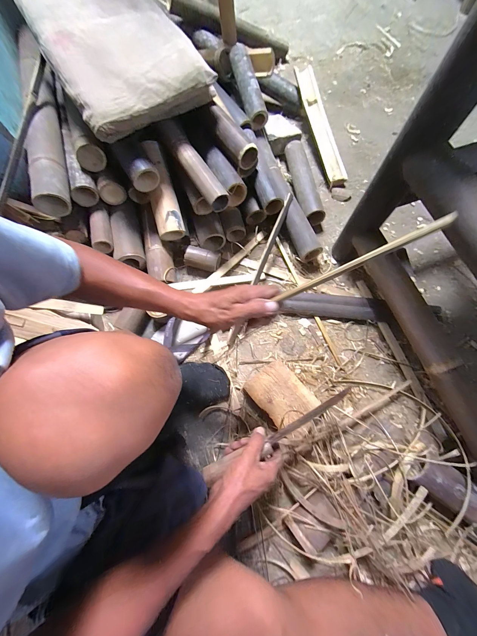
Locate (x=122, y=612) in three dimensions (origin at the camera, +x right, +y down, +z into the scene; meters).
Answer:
(-0.130, 0.329, 0.266)

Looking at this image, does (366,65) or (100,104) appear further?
(366,65)

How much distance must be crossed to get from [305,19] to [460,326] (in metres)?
1.433

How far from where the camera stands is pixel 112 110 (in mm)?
468

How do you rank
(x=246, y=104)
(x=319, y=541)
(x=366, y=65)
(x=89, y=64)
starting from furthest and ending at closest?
(x=366, y=65)
(x=246, y=104)
(x=89, y=64)
(x=319, y=541)

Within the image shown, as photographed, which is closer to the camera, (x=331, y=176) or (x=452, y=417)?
(x=452, y=417)

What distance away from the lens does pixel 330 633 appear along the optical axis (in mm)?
361

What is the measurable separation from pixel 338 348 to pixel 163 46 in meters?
0.800

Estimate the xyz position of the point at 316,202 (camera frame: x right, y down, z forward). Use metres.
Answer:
(0.229, -0.336, 0.694)

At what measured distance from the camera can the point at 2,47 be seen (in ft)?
1.861

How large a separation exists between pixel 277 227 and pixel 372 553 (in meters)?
0.736

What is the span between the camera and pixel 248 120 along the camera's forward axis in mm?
718

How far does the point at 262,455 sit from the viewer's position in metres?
0.404

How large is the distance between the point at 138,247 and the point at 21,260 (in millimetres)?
427

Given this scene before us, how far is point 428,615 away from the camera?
15.74 inches

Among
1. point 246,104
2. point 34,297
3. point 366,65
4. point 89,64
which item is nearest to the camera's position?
point 34,297

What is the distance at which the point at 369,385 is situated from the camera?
58.6 cm

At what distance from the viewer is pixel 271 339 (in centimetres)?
63.7

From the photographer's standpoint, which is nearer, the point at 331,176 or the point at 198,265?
the point at 198,265

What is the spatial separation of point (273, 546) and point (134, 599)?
1.071ft

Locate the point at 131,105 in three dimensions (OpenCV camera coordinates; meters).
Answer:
(-0.212, -0.421, 0.473)

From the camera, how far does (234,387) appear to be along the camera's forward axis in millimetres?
597

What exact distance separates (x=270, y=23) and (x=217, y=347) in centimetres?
146.3
